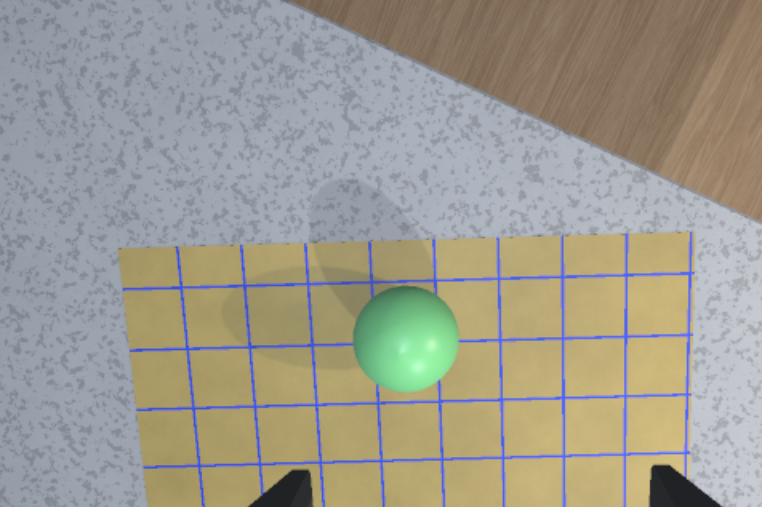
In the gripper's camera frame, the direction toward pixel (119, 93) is up.
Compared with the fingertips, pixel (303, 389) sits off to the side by one hundred fourteen millimetres to the left.
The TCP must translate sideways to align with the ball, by thirty-nine millimetres to the left.
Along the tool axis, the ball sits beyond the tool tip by two hundred twenty-nine millimetres.
